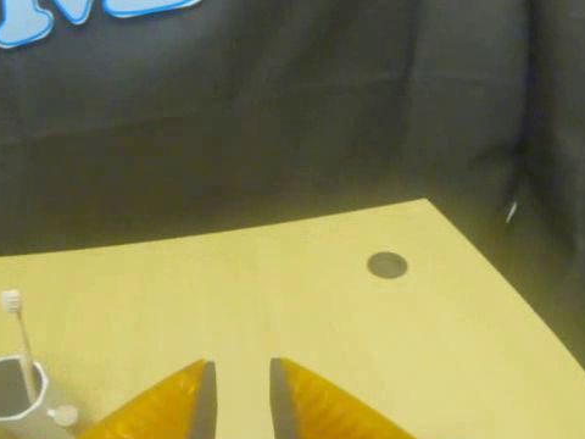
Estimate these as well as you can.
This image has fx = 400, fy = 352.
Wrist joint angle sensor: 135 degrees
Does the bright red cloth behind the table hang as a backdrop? It does, but the cloth is dark grey or black, not red.
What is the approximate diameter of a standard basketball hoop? About 46 centimetres (18 inches)
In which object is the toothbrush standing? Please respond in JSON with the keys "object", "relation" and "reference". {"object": "toothbrush", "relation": "in", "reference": "cup"}
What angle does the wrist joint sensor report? 135 degrees
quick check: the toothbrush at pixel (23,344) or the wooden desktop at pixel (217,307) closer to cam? toothbrush
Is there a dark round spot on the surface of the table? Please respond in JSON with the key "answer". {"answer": "yes"}
